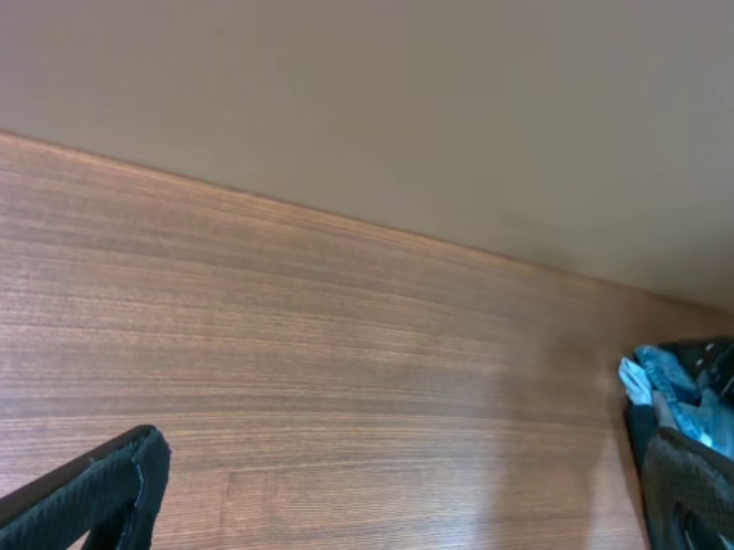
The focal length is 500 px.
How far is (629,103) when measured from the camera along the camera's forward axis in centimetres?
43.4

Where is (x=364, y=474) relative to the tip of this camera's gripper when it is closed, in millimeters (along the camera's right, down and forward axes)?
(-8, 135, 326)

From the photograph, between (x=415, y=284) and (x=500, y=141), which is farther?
(x=415, y=284)

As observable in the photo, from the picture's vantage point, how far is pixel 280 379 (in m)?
0.44

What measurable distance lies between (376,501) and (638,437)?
356 mm

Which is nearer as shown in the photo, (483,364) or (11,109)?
(11,109)

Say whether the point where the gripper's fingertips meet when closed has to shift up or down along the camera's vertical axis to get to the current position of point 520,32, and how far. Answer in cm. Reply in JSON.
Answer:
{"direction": "up", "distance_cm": 22.1}

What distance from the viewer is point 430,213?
573 mm

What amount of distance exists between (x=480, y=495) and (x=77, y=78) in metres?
0.49

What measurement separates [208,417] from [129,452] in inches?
12.93

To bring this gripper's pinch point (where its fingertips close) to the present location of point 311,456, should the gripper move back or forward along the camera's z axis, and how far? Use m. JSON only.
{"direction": "forward", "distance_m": 0.317}

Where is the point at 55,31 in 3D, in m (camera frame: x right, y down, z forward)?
(-0.220, -0.173, 0.369)

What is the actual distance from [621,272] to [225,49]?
61.4 centimetres

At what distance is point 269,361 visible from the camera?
440 mm

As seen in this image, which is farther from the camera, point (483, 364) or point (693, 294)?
point (693, 294)

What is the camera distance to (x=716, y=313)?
0.85 metres

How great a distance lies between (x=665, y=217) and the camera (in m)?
0.59

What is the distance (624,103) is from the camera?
17.08 inches

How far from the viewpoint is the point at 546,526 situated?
46.9cm

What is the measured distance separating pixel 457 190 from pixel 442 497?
31.1cm

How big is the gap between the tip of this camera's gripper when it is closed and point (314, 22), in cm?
35.1

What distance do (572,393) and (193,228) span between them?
46.4 cm

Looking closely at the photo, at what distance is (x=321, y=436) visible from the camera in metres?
0.42

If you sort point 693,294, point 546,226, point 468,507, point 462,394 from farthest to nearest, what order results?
point 693,294 > point 546,226 > point 462,394 > point 468,507

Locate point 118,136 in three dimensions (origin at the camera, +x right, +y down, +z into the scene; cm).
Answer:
(-21.9, -12.3, 45.8)

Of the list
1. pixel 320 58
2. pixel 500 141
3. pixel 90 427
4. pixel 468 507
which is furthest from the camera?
pixel 500 141

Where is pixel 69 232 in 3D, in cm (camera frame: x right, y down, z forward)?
(-24.2, -3.4, 42.6)
